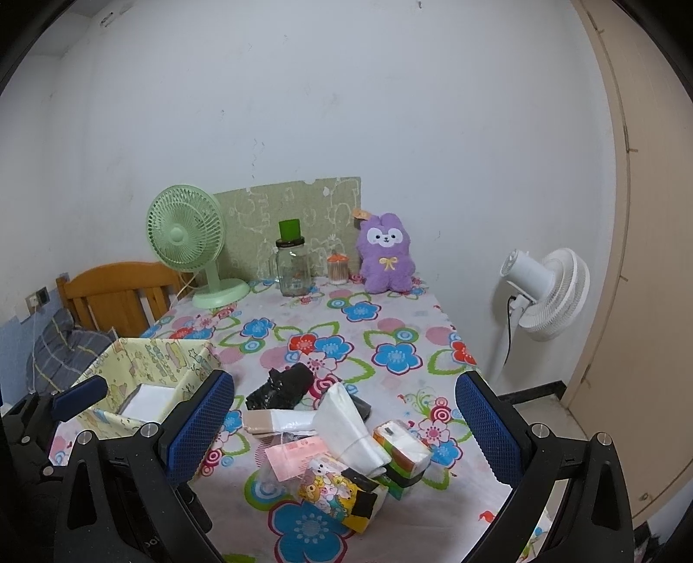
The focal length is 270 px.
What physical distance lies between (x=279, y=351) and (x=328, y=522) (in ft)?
1.010

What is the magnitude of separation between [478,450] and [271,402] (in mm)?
254

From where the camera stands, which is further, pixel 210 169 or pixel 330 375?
pixel 210 169

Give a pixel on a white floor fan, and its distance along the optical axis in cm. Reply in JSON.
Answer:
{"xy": [546, 295], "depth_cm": 58.8}

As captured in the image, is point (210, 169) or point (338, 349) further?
point (210, 169)

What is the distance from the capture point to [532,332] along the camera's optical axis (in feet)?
2.007

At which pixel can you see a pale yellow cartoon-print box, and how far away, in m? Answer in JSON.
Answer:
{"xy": [143, 360], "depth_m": 0.320}

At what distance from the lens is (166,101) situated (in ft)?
1.779

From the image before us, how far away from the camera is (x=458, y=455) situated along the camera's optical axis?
0.238 metres

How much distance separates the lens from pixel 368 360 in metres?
0.414

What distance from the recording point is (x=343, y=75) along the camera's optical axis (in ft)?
1.812

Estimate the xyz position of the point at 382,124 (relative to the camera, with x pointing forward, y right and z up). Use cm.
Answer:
(61.6, 10.4, 47.1)

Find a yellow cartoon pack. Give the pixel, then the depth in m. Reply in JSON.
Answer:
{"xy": [338, 494], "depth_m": 0.185}

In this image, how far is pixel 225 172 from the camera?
0.667 m

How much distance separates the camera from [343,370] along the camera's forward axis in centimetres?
39.7

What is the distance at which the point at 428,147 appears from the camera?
2.091 ft

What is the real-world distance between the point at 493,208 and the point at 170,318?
38.64 inches

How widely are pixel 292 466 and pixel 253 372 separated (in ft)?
0.679

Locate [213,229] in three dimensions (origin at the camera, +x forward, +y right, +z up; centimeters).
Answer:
(53.7, -29.5, 15.2)

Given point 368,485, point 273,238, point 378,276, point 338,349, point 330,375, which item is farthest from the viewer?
point 273,238

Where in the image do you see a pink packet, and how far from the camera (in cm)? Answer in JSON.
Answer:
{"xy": [297, 455], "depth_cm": 23.3}

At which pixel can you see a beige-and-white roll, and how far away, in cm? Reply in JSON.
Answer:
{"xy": [277, 420], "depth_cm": 26.4}

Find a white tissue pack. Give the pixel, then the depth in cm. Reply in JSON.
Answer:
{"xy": [347, 429], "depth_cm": 20.9}
